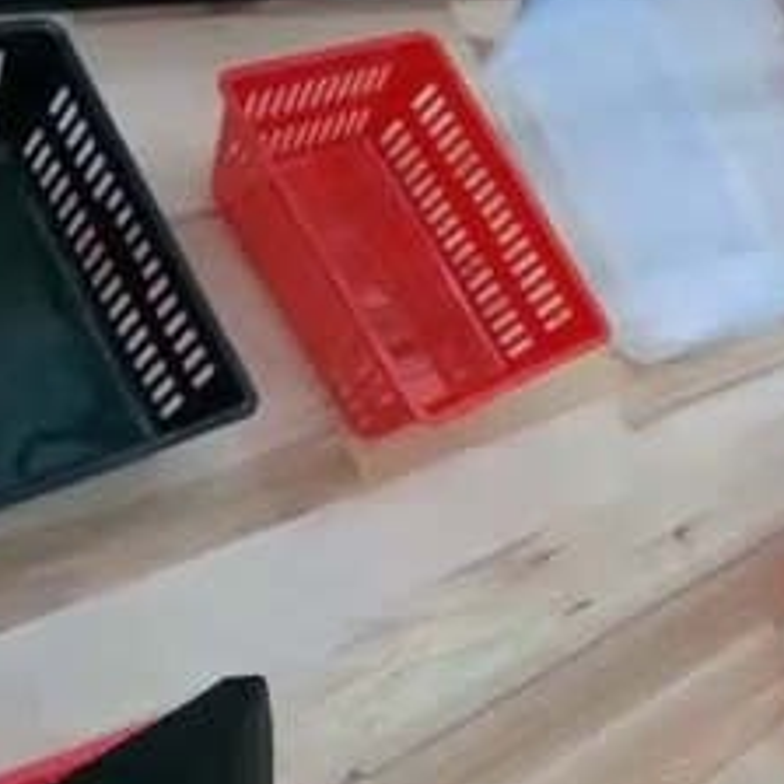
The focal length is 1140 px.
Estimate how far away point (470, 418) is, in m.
0.501
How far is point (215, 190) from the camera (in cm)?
46.4
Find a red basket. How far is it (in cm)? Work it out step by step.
Position in the image: (379, 208)
Edges: (271, 290), (504, 155)
Apparent size = sqrt((504 - 271)^2 + (290 - 155)^2) = 269 px
Actual size ≈ 11.7 cm
Distance from the camera = focal length * actual size / apparent size = 1140 * 11.7 / 269 = 49.6 cm
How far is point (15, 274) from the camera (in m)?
0.408
